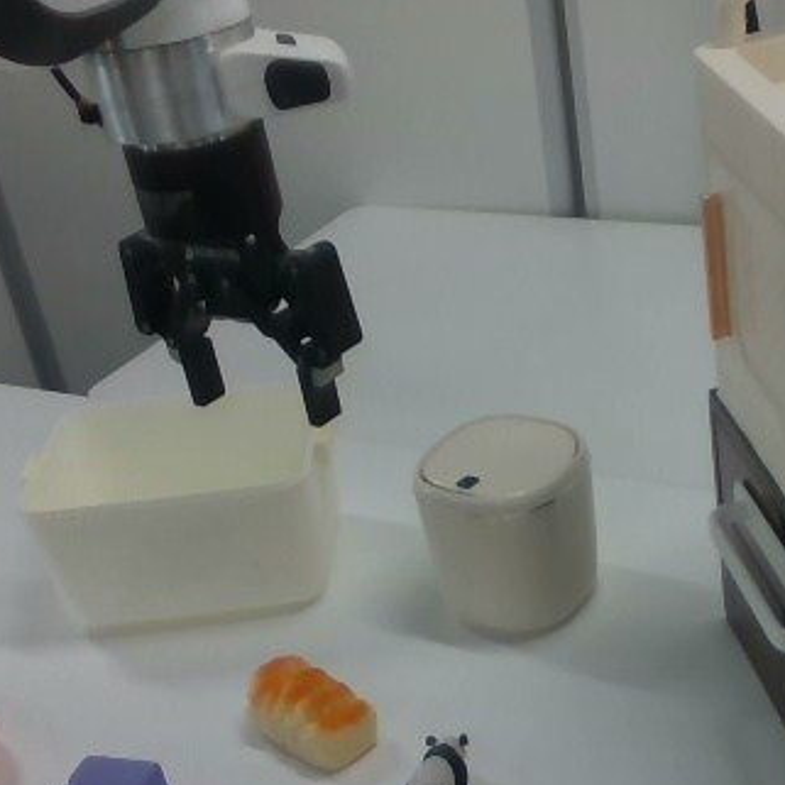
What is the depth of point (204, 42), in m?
0.730
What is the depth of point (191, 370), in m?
0.873
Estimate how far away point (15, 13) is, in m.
0.641
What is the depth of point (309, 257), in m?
0.780
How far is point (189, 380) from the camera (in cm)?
87.6
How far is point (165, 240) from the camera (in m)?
0.785
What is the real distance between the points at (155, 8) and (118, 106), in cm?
5.6
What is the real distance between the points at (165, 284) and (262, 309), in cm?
9.4
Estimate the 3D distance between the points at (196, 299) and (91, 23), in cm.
19.1
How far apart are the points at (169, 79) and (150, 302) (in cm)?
16.2
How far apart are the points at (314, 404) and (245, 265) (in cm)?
8.5
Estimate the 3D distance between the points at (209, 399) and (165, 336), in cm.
4.6
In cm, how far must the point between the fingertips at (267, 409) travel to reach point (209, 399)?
4.4
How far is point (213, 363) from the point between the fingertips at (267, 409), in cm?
4.9
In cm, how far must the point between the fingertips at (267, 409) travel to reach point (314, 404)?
5.1
